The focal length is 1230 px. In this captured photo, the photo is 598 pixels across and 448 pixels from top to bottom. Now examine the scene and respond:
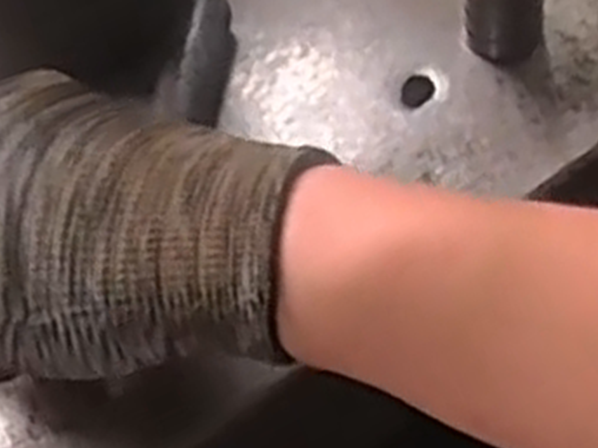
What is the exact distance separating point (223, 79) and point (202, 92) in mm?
11

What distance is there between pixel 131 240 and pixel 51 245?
0.019m

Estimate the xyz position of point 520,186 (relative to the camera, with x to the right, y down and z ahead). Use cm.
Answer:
(8.0, -1.4, 43.9)

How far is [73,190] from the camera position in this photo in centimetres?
31.0

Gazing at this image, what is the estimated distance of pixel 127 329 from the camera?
0.306 meters

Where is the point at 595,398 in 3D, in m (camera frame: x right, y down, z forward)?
(0.075, 0.044, 0.306)

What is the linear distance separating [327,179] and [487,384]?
2.63 inches

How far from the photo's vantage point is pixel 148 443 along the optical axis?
0.408 meters

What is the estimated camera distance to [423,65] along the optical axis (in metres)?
0.470

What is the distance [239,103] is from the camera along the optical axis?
463mm

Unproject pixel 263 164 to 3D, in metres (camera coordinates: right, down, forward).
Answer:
(-0.009, -0.015, 0.316)

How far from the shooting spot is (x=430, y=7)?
0.483 metres

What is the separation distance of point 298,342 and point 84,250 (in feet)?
0.186

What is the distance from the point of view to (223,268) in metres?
0.301

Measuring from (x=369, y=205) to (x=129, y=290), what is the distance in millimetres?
62

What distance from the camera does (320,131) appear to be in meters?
0.454

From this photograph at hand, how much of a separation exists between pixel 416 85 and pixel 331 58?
0.115 ft

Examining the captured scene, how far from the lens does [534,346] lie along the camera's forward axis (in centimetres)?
30.4
